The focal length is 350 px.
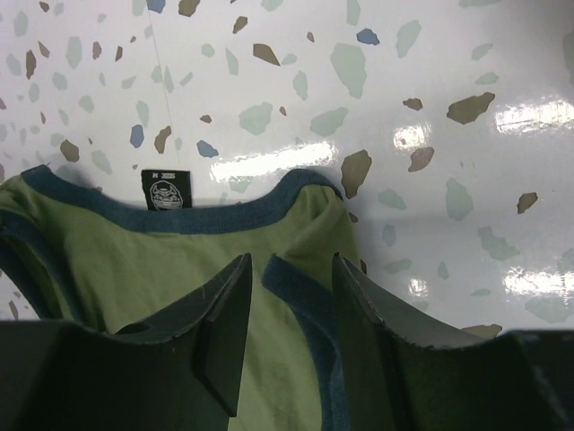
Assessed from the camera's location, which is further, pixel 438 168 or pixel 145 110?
pixel 145 110

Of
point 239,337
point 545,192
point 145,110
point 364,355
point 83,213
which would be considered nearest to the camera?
point 364,355

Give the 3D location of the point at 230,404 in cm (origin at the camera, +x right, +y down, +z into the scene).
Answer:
(-1.8, 5.3, 10.1)

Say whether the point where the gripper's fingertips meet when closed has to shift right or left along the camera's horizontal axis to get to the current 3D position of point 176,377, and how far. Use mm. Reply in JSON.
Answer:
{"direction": "left", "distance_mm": 18}

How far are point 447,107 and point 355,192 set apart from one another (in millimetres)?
58

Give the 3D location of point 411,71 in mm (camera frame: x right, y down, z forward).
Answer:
(53, -68, 160)

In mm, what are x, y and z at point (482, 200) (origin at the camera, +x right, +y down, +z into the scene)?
(85, -9, 159)

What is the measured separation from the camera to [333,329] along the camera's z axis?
0.178m

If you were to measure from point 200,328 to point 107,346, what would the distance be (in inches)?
1.35

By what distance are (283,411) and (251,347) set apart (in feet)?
0.158

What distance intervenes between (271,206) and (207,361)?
12.7cm

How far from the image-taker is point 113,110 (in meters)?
0.237

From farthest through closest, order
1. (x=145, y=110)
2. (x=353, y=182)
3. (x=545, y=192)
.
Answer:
(x=145, y=110) > (x=353, y=182) > (x=545, y=192)

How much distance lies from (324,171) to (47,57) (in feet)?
0.735

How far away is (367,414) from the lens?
7.9 centimetres

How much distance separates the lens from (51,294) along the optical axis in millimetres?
276

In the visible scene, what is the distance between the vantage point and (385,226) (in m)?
0.179

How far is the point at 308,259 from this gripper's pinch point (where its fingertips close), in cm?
2.1

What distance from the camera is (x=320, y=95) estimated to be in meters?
0.179

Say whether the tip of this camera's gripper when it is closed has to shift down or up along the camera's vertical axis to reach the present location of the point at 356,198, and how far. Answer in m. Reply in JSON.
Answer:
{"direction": "up", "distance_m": 0.029}

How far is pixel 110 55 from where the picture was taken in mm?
228

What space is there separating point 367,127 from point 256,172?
0.067 m

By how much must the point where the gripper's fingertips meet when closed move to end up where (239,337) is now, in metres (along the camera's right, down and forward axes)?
(-0.016, 0.019, -0.037)

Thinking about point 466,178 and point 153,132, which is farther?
point 153,132

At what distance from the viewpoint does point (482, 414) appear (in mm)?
38

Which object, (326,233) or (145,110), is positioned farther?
(145,110)

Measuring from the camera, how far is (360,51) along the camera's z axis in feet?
0.547
